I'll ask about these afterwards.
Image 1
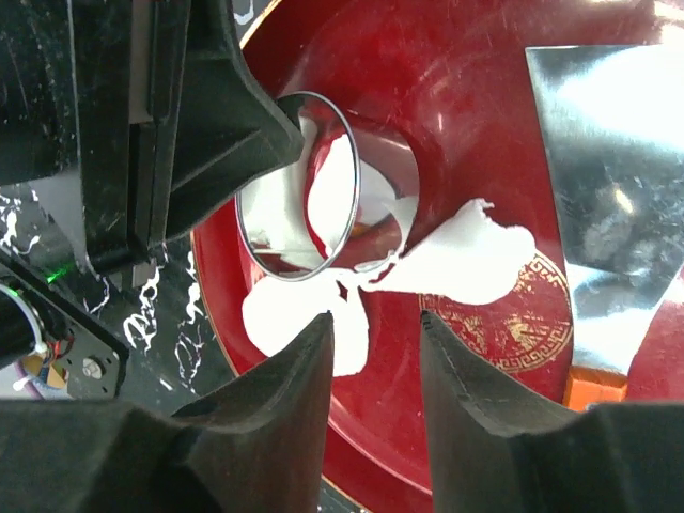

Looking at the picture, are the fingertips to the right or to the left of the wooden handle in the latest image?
Left
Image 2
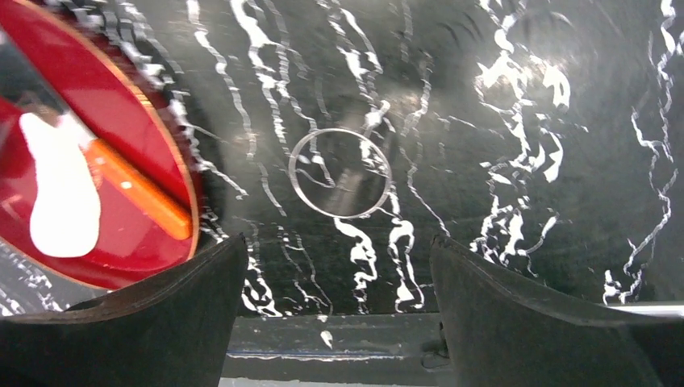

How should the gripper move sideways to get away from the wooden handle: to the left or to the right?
Right
